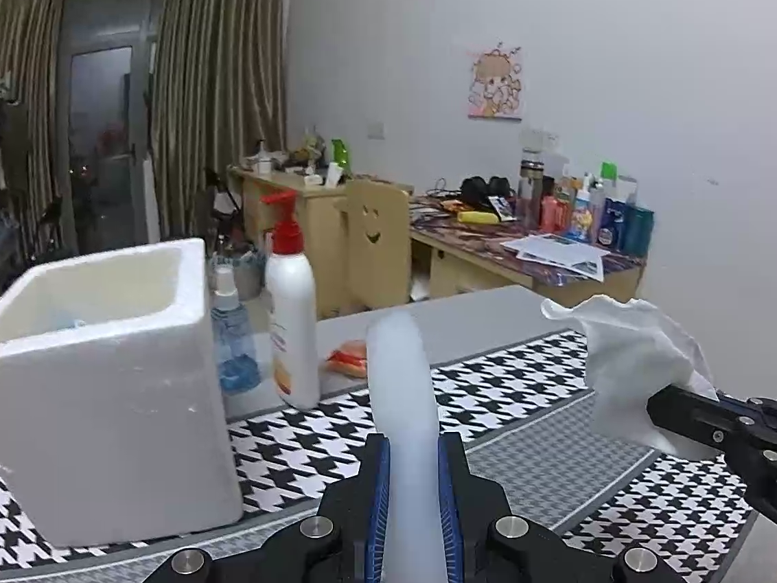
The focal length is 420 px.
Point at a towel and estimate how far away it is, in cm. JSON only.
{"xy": [629, 360], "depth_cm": 15.1}
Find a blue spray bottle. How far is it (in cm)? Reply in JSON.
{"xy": [234, 340], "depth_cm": 38.7}
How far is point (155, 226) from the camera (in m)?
3.13
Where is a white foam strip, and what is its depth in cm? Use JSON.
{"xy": [399, 381], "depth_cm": 14.4}
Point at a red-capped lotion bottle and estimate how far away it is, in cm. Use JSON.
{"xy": [292, 305], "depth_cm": 34.5}
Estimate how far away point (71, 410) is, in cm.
17.3
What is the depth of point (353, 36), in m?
2.17
